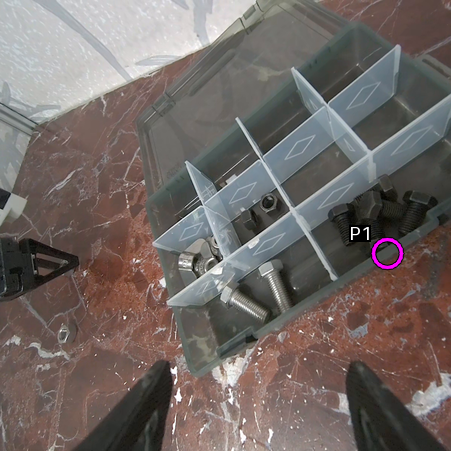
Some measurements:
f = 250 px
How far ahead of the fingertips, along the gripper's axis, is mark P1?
roughly 9 cm

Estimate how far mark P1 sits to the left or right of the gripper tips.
10 cm right

